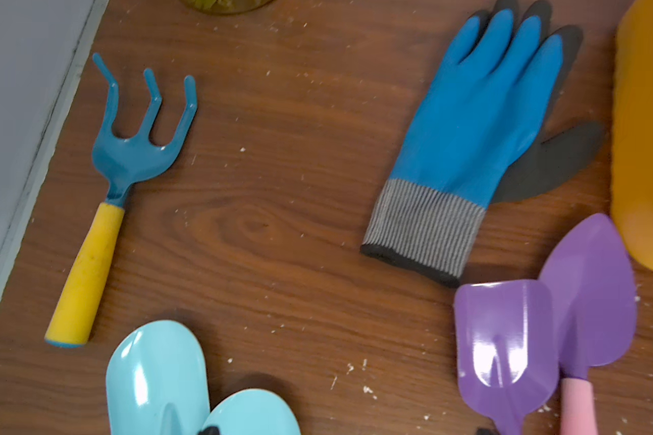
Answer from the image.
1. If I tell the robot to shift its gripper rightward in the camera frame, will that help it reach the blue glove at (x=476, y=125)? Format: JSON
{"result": "yes"}
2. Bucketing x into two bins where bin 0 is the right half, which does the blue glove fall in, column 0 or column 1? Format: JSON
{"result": "column 0"}
